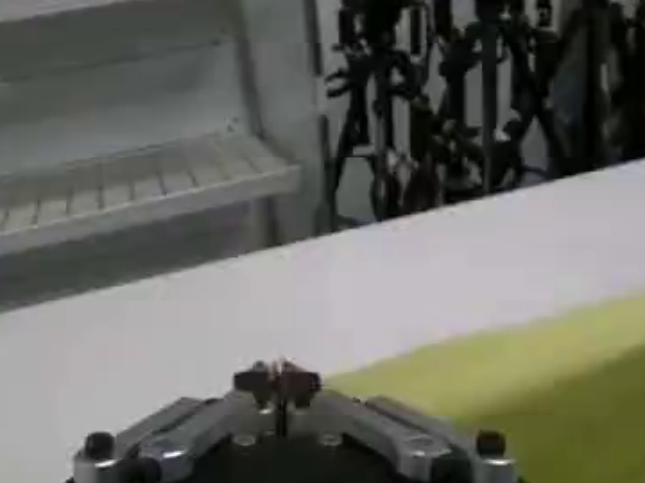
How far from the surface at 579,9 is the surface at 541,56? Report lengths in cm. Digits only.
14.1
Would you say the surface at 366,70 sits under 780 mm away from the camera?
no
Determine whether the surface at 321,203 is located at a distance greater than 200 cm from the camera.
no
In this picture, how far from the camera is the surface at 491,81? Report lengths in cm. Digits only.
134.7
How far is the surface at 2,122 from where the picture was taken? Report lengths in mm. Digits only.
1198
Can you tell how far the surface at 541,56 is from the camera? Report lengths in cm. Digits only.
153.7
